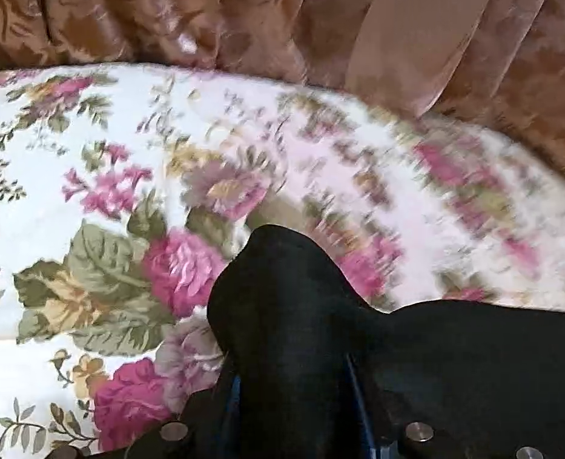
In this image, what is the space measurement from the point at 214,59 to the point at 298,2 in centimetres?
11.6

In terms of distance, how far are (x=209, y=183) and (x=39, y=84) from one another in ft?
0.668

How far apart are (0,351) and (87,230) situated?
0.279ft

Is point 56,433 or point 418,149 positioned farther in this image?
point 418,149

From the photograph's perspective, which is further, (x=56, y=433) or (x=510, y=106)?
(x=510, y=106)

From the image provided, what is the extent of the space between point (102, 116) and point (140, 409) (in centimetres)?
22.2

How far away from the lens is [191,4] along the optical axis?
309 mm

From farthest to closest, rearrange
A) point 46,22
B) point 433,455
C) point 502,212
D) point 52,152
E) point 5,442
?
1. point 502,212
2. point 46,22
3. point 52,152
4. point 5,442
5. point 433,455

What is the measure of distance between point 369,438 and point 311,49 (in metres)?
0.424

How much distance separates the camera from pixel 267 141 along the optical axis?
11.80 inches

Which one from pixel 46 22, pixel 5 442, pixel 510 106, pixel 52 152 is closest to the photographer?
pixel 5 442

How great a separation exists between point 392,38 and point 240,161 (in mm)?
232

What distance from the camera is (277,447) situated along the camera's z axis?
93 mm

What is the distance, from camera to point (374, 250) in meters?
0.269

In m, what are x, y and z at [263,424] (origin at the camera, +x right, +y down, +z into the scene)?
(-0.006, 0.057, 0.098)

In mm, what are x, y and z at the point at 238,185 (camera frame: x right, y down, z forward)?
(-31, -31, 260)

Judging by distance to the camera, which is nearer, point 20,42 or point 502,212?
point 20,42

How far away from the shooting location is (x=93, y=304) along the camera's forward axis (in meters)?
0.163

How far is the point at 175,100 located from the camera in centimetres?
30.1

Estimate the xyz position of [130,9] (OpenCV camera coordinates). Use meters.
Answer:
(-0.149, -0.218, 0.295)

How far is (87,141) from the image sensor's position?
23.7 cm

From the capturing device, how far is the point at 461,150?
0.427 m

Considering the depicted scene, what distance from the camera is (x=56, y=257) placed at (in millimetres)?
172
